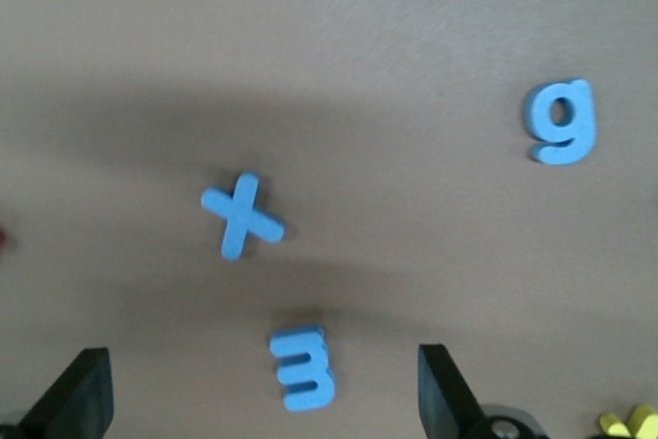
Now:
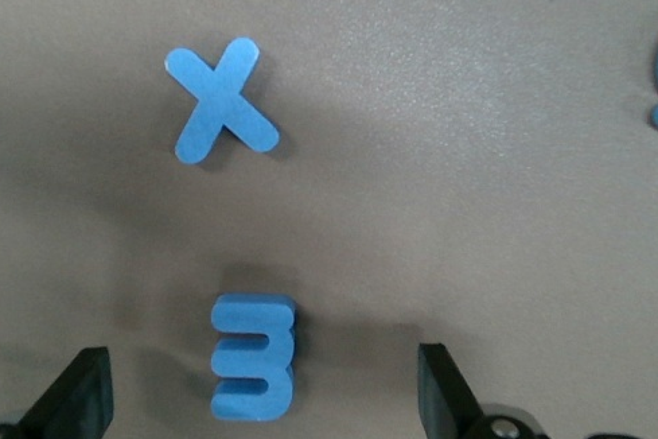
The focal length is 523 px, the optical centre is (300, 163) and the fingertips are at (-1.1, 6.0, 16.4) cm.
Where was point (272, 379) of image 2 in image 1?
[319, 379]
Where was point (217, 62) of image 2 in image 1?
[233, 192]
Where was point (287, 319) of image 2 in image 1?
[319, 341]
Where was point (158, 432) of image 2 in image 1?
[256, 426]
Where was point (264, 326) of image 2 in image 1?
[305, 348]
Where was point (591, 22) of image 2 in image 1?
[471, 99]
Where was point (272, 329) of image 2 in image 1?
[311, 349]
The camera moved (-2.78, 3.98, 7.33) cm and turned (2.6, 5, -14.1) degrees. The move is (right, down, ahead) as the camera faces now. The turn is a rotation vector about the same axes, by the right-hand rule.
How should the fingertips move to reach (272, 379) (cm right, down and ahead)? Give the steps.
Match in image 1: (319, 379)
Lens distortion: small
Without the rotation = (319, 379) rotated by (-2.6, -5, 14.1) degrees = (216, 401)
Parallax in x = 216 - 272 = -56 px
Pixels from centre = 216 - 300 = -84 px
Depth = (focal length · move right - pixels from centre · move ahead) / parallax = (523 · (-2.78) - (-84) · 7.33) / (-56) = (-1453.94 - (-615.72)) / (-56) = -838.22 / (-56) = 15.0 cm
Right of the camera = (x - centre x) · depth / focal length = (272 - 300) · 15.0 / 523 = -0.8 cm
Down from the camera = (y - centre y) · depth / focal length = (379 - 163) · 15.0 / 523 = 6.2 cm
Offset = (right, down, depth) - fingertips = (-0.8, 6.2, 15.0) - (-1.1, 6.0, 16.4) = (0.3, 0.2, -1.4) cm
Between the fingers? yes
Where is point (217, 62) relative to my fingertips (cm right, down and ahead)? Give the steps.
Match in image 1: (233, 192)
Lens distortion: small
Without the rotation = (233, 192) rotated by (-2.6, -5, 14.1) degrees = (178, 193)
Parallax in y = 193 - 62 = 131 px
Pixels from centre = 193 - 163 = 30 px
Depth = (focal length · move down - pixels from centre · move ahead) / parallax = (523 · 3.98 - 30 · 7.33) / 131 = (2081.54 - 219.9) / 131 = 1861.64 / 131 = 14.2 cm
Right of the camera = (x - centre x) · depth / focal length = (217 - 300) · 14.2 / 523 = -2.3 cm
Down from the camera = (y - centre y) · depth / focal length = (62 - 163) · 14.2 / 523 = -2.7 cm
Offset = (right, down, depth) - fingertips = (-2.3, -2.7, 14.2) - (-1.1, 6.0, 16.4) = (-1.2, -8.7, -2.2) cm
Between the fingers? no
